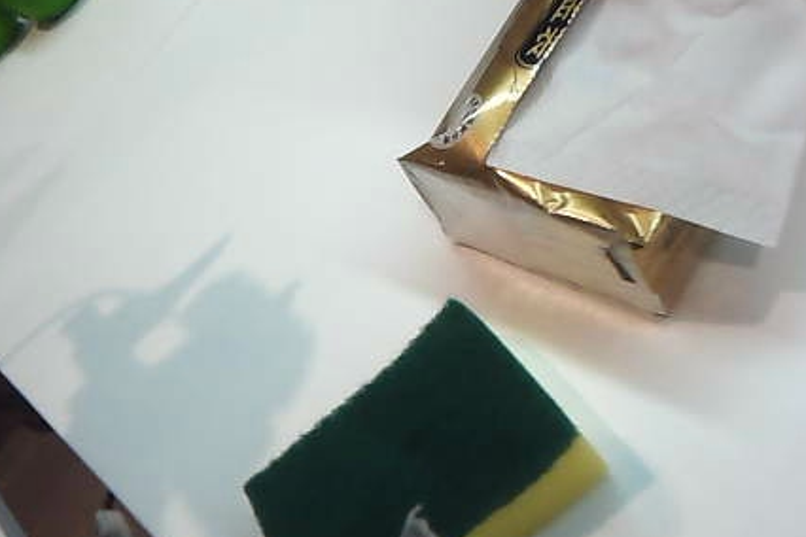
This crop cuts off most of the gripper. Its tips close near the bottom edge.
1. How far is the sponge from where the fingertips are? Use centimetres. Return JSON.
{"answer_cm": 17.9}
